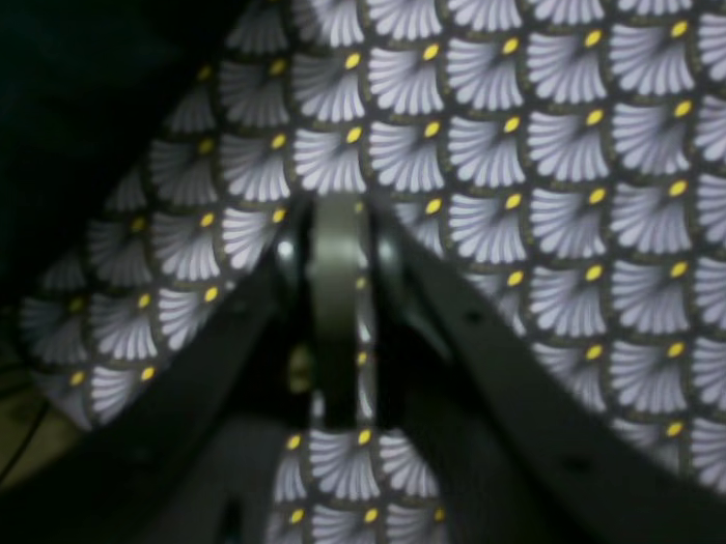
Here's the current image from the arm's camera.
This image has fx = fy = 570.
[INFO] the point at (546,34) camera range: 0.199 m
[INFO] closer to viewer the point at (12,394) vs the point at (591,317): the point at (591,317)
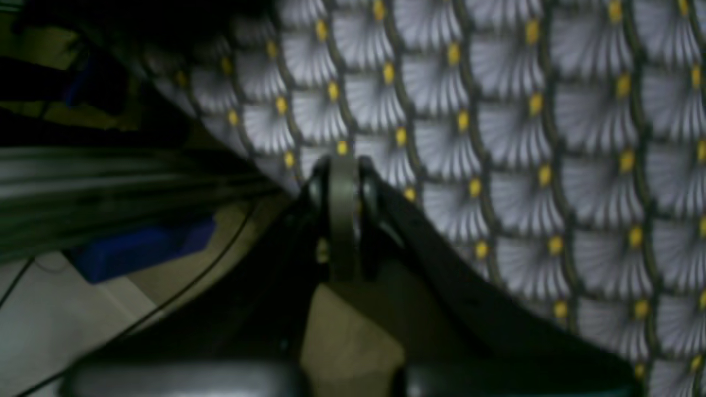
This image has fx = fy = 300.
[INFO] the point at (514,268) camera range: 0.129 m
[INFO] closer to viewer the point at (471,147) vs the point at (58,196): the point at (471,147)
